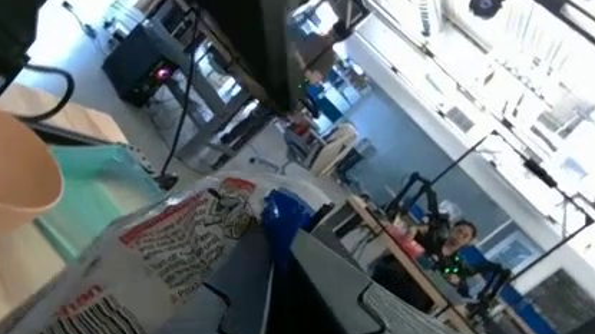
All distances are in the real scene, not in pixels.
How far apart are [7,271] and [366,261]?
3.22 metres

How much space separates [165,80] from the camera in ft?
12.25

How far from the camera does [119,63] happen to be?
361.2 centimetres

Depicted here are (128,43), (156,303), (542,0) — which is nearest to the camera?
(156,303)

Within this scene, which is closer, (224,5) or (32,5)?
(224,5)

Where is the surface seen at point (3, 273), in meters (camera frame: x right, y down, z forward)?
(-0.276, 0.100, 0.406)

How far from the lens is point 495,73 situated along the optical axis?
4.40 meters

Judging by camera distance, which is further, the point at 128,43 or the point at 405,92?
the point at 405,92

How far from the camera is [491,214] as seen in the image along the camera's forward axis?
428.6cm

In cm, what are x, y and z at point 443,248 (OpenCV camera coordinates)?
(108.1, 61.4, 366.0)

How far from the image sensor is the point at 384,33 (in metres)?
4.74

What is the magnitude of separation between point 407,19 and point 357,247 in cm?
243.4

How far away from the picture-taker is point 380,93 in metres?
4.70

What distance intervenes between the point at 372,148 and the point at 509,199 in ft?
4.12

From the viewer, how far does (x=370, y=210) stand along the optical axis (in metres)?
3.19

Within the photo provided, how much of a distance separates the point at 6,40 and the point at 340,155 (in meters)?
4.29

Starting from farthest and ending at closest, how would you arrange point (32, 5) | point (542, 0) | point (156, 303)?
1. point (542, 0)
2. point (32, 5)
3. point (156, 303)

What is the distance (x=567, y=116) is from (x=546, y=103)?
7.32 inches

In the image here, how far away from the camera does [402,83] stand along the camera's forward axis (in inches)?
184.75

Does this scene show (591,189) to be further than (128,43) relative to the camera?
Yes

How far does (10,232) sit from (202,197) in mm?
438

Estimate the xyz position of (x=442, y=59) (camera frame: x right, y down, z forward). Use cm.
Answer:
(134.5, -101.5, 460.4)

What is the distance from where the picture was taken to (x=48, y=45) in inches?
126.66
